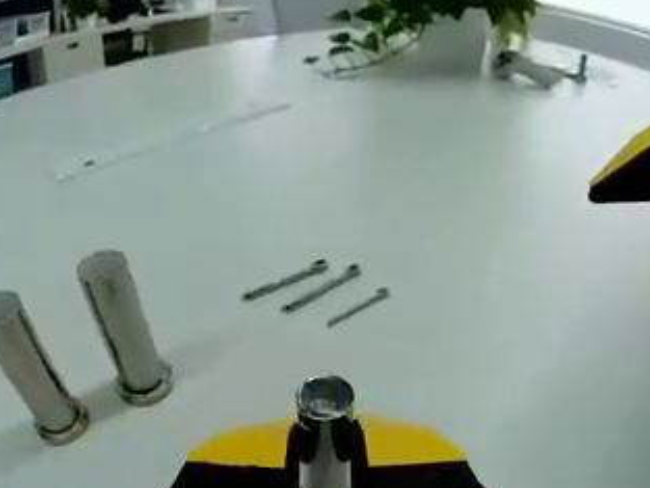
Input: what depth is the spot at pixel 84,225 at
Report lengths in centimeters.
Output: 28.5
Input: Find the held pin. Give the pixel, then the depth in centimeters.
Output: 325,437, 10.1 cm
Input: Let me know the depth of the spot at pixel 94,302. Report lengths in centimeters.
Output: 13.9
